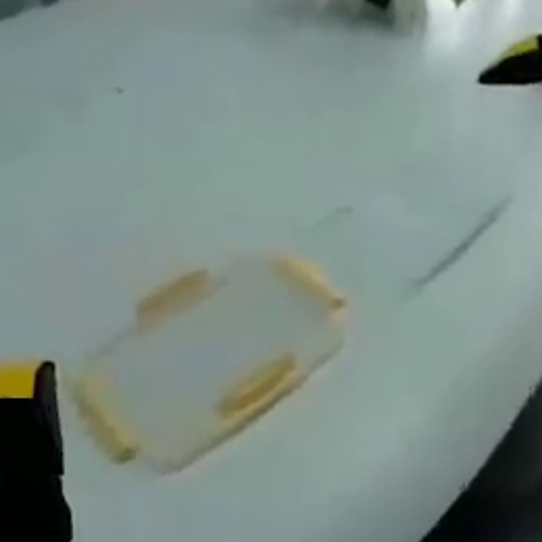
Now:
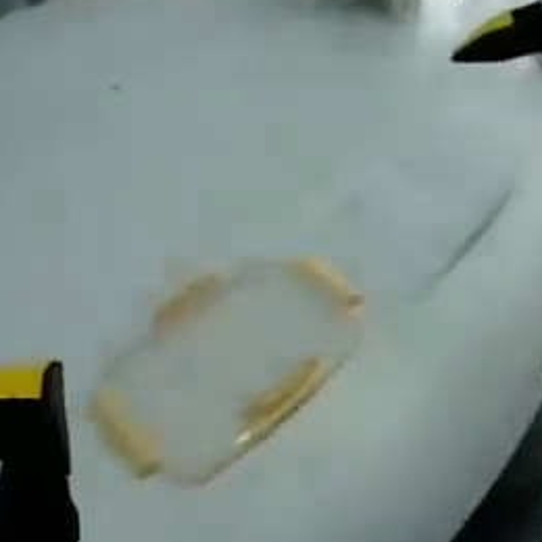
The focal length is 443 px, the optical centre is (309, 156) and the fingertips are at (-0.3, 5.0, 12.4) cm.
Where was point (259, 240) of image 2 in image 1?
[249, 241]
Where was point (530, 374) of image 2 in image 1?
[513, 380]
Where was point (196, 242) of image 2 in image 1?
[188, 240]
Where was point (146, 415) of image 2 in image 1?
[127, 403]
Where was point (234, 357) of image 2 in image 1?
[216, 351]
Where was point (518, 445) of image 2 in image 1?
[496, 447]
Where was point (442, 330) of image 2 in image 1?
[428, 335]
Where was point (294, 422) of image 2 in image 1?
[272, 415]
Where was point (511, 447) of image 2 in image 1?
[490, 449]
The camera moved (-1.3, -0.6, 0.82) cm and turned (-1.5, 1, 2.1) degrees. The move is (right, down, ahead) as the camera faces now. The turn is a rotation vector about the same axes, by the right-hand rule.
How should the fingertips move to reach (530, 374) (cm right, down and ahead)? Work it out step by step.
Match in image 1: (513, 380)
Lens distortion: too large to triangulate
Depth by eye ≈ 26.5 cm
Right of the camera ≈ 16.1 cm
Down from the camera ≈ 15.8 cm
Offset = (right, down, depth) − fingertips = (16.1, 15.8, 26.5) − (-0.3, 5.0, 12.4) = (16.4, 10.8, 14.1) cm
Between the fingers? no
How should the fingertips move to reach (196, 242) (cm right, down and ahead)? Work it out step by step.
Match in image 1: (188, 240)
Lens distortion: too large to triangulate
Depth by eye ≈ 35.8 cm
Right of the camera ≈ -9.4 cm
Down from the camera ≈ 7.2 cm
Offset = (right, down, depth) − fingertips = (-9.4, 7.2, 35.8) − (-0.3, 5.0, 12.4) = (-9.1, 2.2, 23.4) cm
Between the fingers? no
